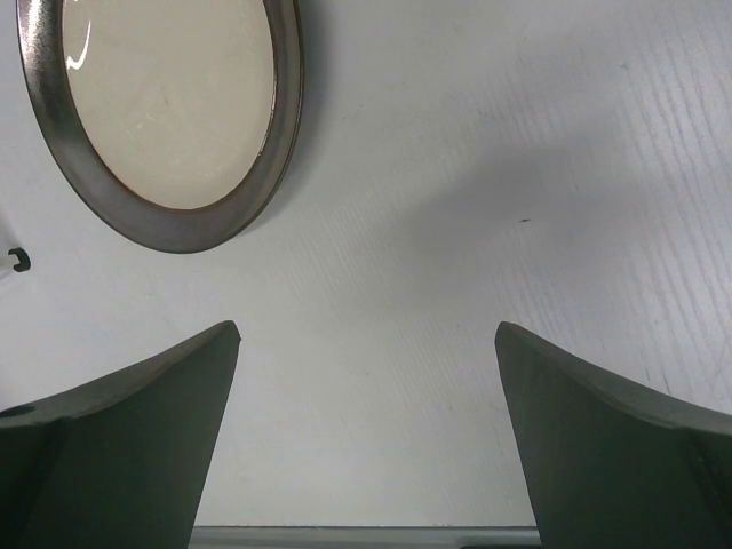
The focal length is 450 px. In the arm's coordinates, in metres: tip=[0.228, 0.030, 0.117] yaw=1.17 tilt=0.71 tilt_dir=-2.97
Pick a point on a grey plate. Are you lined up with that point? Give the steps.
Grey plate: at (176, 231)
Where the gripper would land, going straight down: (449, 259)
Offset right in the picture ≈ -0.173 m
Offset up in the picture ≈ 0.006 m
Picture right, in the arm's axes = (cos(yaw), sin(yaw)) = (cos(1.17), sin(1.17)) = (0.390, 0.921)
Picture up, in the arm's axes = (-sin(yaw), cos(yaw)) = (-0.921, 0.390)
Move = offset right × picture right + offset up × picture up = -0.173 × (0.390, 0.921) + 0.006 × (-0.921, 0.390) = (-0.073, -0.157) m
Goal = tip + move = (0.228, 0.030) + (-0.073, -0.157) = (0.155, -0.127) m
Distance to move = √((-0.073)² + (-0.157)²) = 0.173 m
Lined up (within 0.02 m)? 0.173 ≥ 0.02, so no
